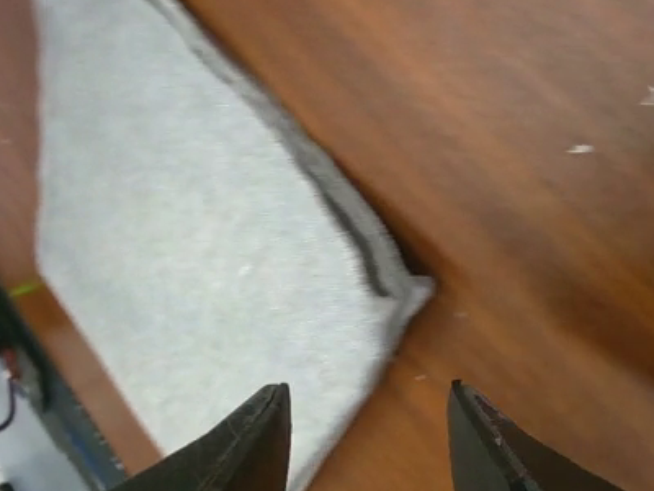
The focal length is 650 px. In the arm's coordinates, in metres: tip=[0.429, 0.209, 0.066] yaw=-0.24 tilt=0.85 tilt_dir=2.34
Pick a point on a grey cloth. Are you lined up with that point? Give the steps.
Grey cloth: at (216, 259)
Where the gripper would land if lowered vertically: (490, 326)
Offset right in the image ≈ -0.136 m
Offset up in the image ≈ -0.016 m, after correcting for the viewing angle (in raw pixels, the point is above the landing spot)
Image right, in the arm's axes = (cos(yaw), sin(yaw)) = (cos(-0.24), sin(-0.24)) = (0.971, -0.238)
Image up, in the arm's axes = (-sin(yaw), cos(yaw)) = (0.238, 0.971)
Move = offset right · image right + offset up · image up = -0.136 · (0.971, -0.238) + (-0.016) · (0.238, 0.971) = (-0.136, 0.017) m
Target = tip + move = (0.429, 0.209) + (-0.136, 0.017) = (0.293, 0.226) m
Length of the move = √((-0.136)² + 0.017²) = 0.137 m
Lined up (within 0.02 m)? 0.137 ≥ 0.02, so no
